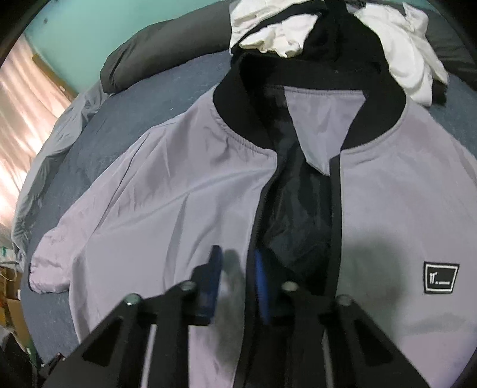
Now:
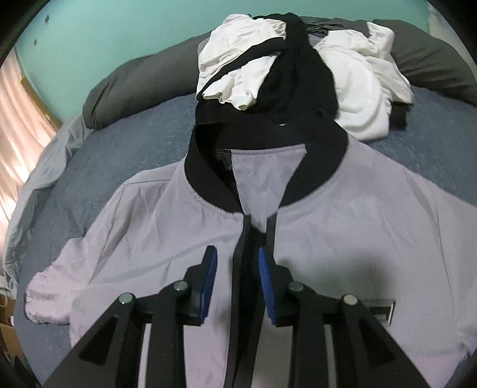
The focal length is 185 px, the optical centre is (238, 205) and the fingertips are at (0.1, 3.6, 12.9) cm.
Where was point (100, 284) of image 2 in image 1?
[107, 232]
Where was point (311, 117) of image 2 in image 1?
[369, 66]
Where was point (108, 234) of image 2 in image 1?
[122, 178]
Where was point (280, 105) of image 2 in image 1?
[328, 57]
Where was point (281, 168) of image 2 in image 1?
[341, 111]
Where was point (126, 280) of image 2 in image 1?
[137, 222]
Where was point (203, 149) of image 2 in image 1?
[248, 83]
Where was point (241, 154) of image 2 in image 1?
[296, 91]
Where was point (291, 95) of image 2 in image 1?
[338, 49]
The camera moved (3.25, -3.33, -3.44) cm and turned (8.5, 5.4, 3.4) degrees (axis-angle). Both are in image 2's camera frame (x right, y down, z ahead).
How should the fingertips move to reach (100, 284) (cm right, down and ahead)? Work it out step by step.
In image 1: (107, 232)
Lens distortion: too large to triangulate
Estimated depth ≈ 16.3 cm
Right of the camera ≈ -16.8 cm
Down from the camera ≈ 9.6 cm
From the fingertips = (right, down, depth) − fingertips = (-16.8, 9.6, 16.3) − (0.1, 3.6, 12.9) = (-16.9, 6.0, 3.4) cm
Between the fingers? no
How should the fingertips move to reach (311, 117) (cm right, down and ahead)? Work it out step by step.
In image 1: (369, 66)
Lens distortion: too large to triangulate
Estimated depth ≈ 18.4 cm
Right of the camera ≈ 8.6 cm
Down from the camera ≈ -10.2 cm
From the fingertips = (right, down, depth) − fingertips = (8.6, -10.2, 18.4) − (0.1, 3.6, 12.9) = (8.5, -13.8, 5.5) cm
Between the fingers? no
